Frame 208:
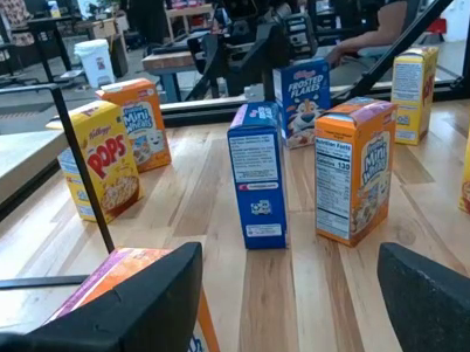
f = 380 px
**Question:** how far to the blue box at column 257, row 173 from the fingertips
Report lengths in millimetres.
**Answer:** 223 mm

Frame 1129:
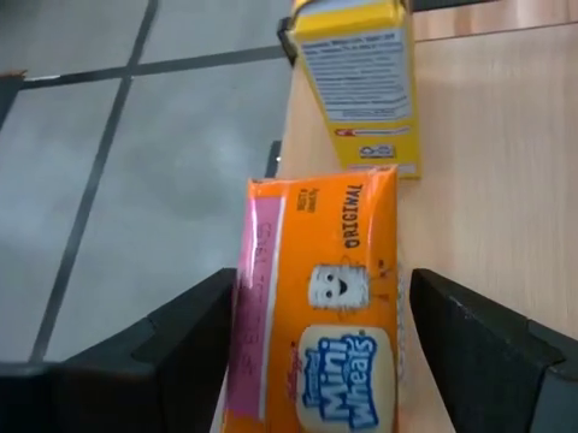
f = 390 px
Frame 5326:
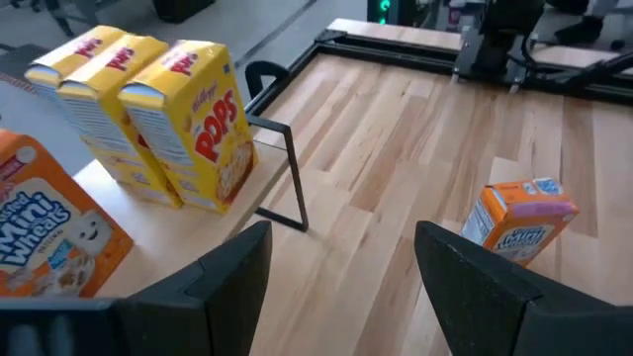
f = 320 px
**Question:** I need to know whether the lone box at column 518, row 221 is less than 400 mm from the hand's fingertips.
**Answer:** yes

